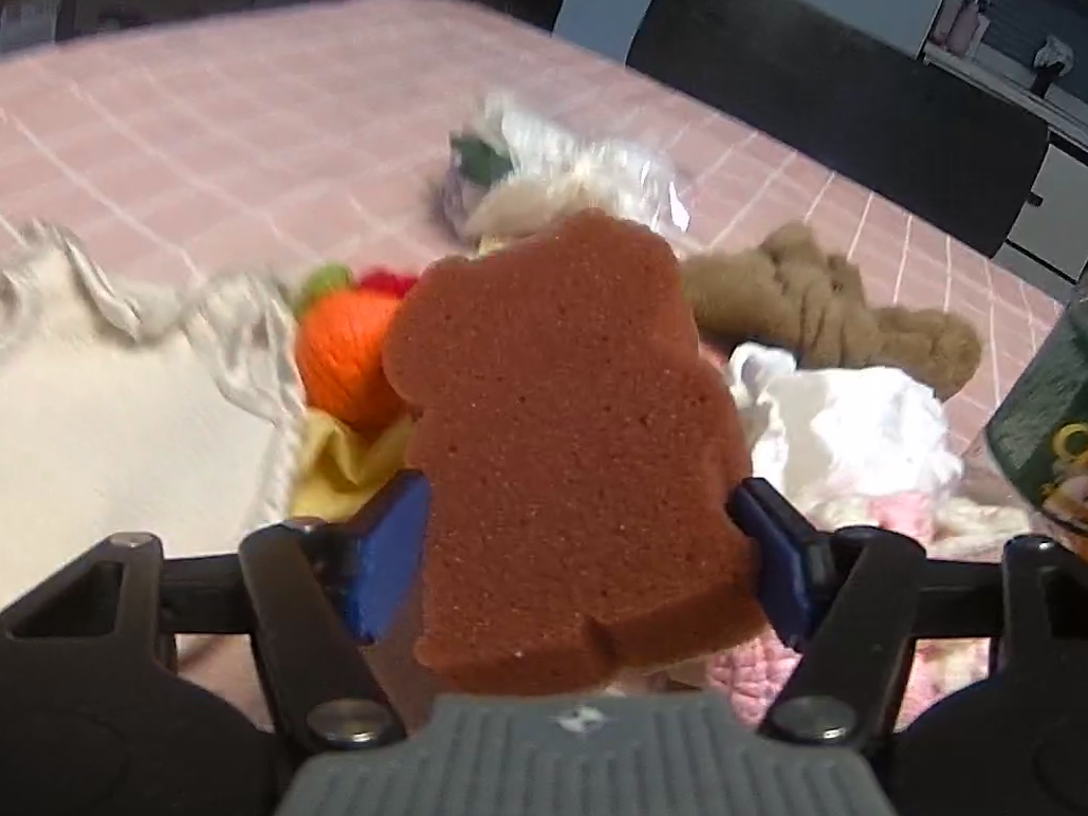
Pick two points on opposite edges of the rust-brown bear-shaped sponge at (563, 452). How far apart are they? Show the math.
Actual size ≈ 6.1 cm
Edge pixels: (419, 468), (742, 434)
Size in pixels = √((742 − 419)² + (468 − 434)²) = 325 px
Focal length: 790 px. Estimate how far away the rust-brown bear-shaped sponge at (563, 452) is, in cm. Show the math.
Depth = focal length × actual size / size in pixels = 790 × 6.1 / 325 = 14.8 cm
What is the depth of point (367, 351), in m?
0.214
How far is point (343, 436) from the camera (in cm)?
21.0
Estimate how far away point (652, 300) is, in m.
0.169
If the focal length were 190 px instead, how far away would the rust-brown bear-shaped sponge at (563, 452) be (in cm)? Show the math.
Depth = focal length × actual size / size in pixels = 190 × 6.1 / 325 = 3.6 cm
